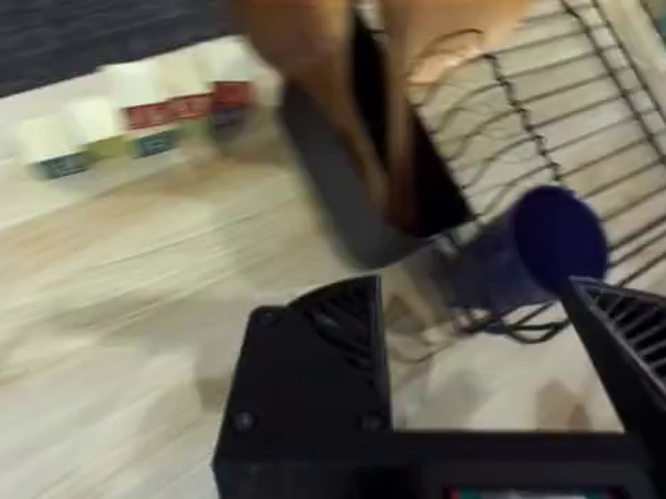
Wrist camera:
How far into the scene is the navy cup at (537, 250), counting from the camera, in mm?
approx. 372 mm

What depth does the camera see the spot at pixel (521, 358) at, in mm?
approx. 422 mm

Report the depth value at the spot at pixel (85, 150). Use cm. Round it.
approx. 34 cm

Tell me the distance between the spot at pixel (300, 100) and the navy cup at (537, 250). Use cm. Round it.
approx. 20 cm

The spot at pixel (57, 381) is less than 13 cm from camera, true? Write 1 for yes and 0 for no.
0

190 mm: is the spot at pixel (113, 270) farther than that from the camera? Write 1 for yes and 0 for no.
1

